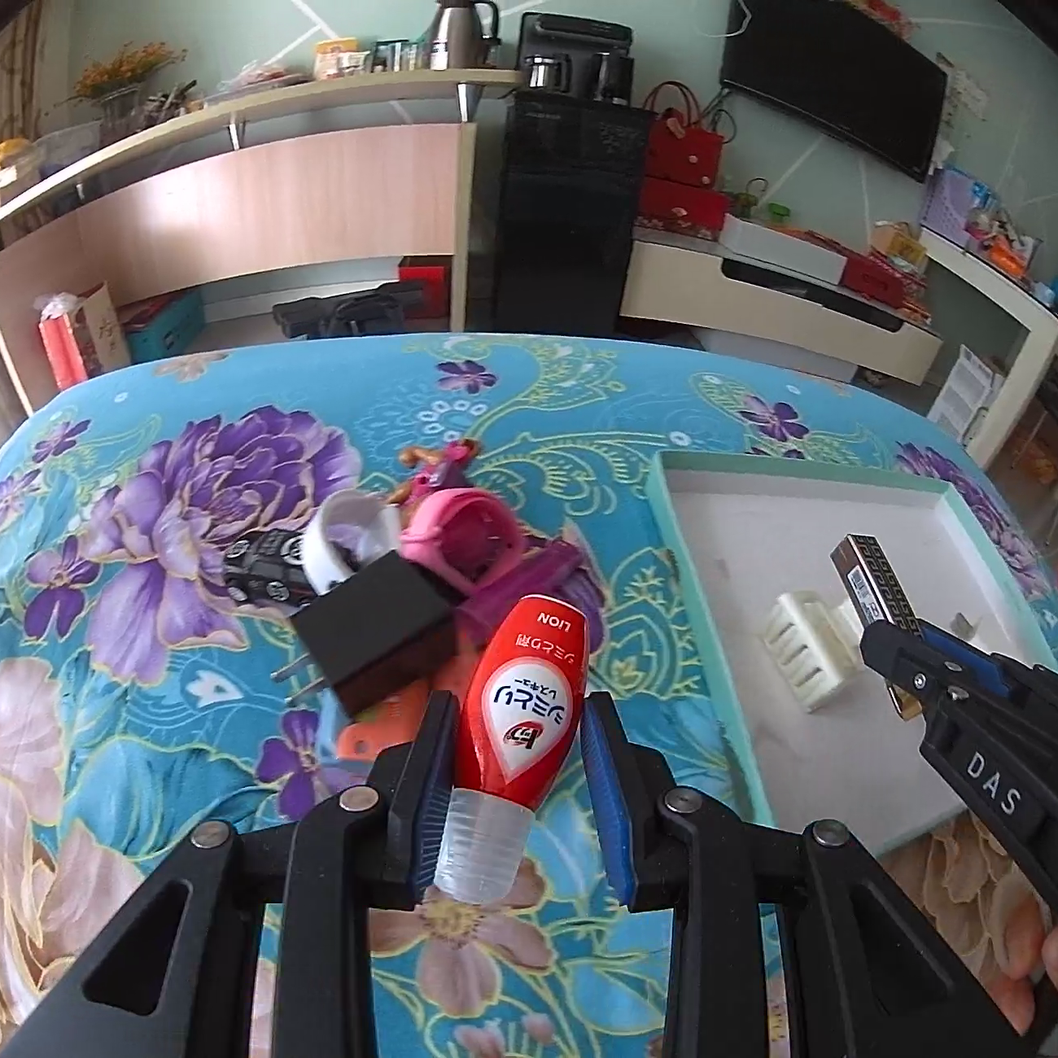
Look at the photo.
How wide must the gripper open to fit around the black charger block seen at x=376, y=633? (in centimeters) Answer in a sentence.
A grasp on the black charger block seen at x=376, y=633 requires a jaw opening of about 5.2 centimeters.

Which of these is closer to the viewer: the pink watch seen at x=462, y=534 or the light red bottle seen at x=521, y=706? Answer in a sentence.
Out of the pink watch seen at x=462, y=534 and the light red bottle seen at x=521, y=706, closest to the camera is the light red bottle.

What's the as-the-crow-flies distance from the light red bottle seen at x=521, y=706 to the black charger block seen at x=376, y=633? (in centimeters) Answer in a sentence.
The light red bottle seen at x=521, y=706 and the black charger block seen at x=376, y=633 are 7.7 centimeters apart.

